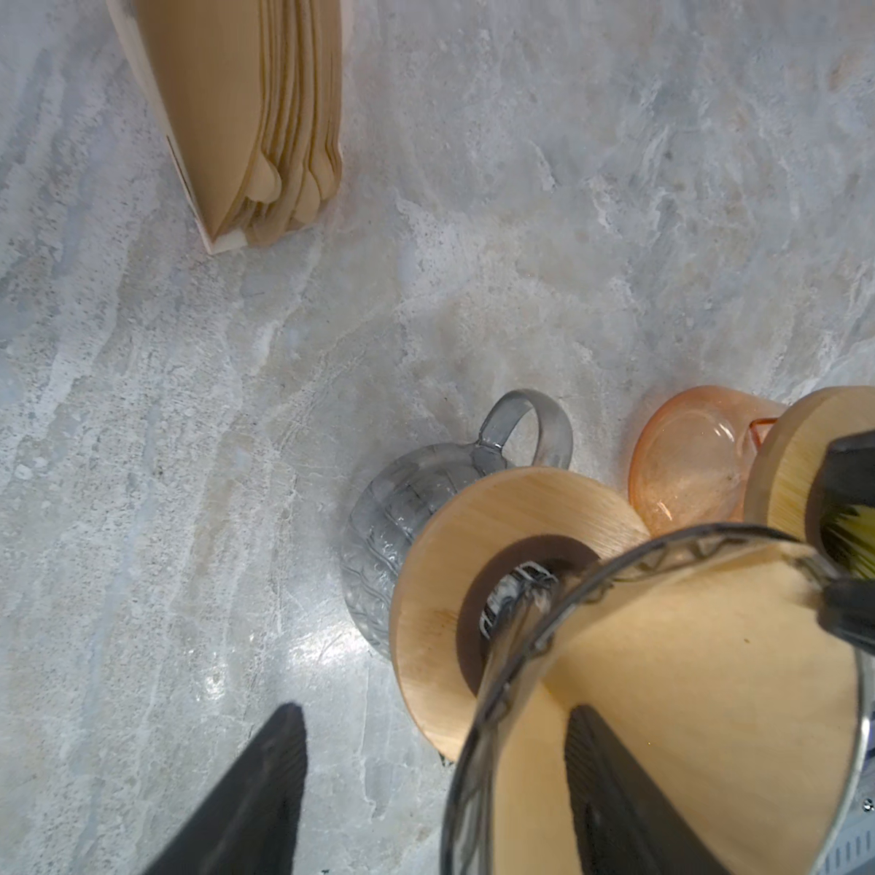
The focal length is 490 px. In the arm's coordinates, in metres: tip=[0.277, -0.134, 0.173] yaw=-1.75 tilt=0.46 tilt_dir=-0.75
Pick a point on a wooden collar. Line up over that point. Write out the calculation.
Wooden collar: at (434, 567)
Where the gripper would land: (436, 732)
Gap right in the image ≈ 0.015 m
Gap up in the image ≈ 0.011 m
Image right, in the arm's axes = (cos(yaw), sin(yaw)) = (cos(-1.75), sin(-1.75)) = (-0.178, -0.984)
Image up, in the arm's axes = (-sin(yaw), cos(yaw)) = (0.984, -0.178)
Move = gap right · image right + gap up · image up = 0.015 · (-0.178, -0.984) + 0.011 · (0.984, -0.178) = (0.008, -0.017) m
New position = tip + move = (0.277, -0.134) + (0.008, -0.017) = (0.285, -0.151) m
Distance to move = √(0.008² + (-0.017)²) = 0.019 m
Lined up already (within 0.02 m)? 0.019 < 0.02, so yes
